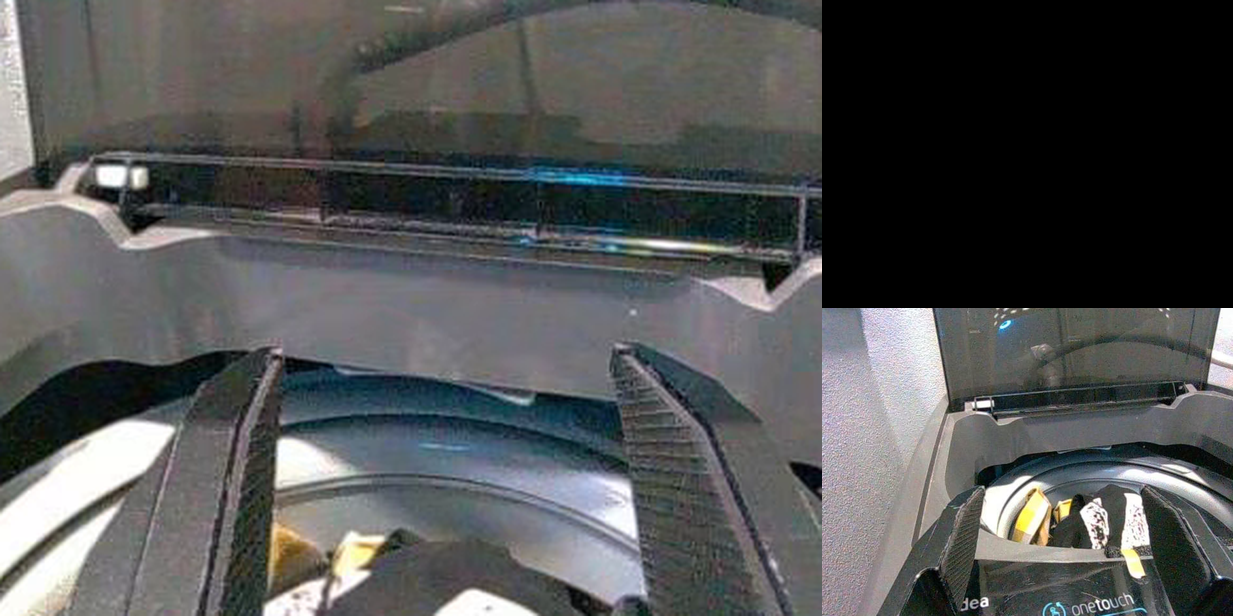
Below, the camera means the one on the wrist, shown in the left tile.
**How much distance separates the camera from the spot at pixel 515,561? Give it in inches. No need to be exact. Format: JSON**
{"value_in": 15}

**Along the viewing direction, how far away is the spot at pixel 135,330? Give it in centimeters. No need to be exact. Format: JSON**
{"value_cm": 42}

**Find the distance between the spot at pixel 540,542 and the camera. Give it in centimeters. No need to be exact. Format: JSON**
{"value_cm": 42}

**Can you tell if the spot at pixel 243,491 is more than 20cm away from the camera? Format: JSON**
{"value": false}

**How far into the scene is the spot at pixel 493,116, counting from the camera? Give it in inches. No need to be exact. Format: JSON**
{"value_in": 14}

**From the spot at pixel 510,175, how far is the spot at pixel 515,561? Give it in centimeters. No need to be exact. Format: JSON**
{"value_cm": 17}

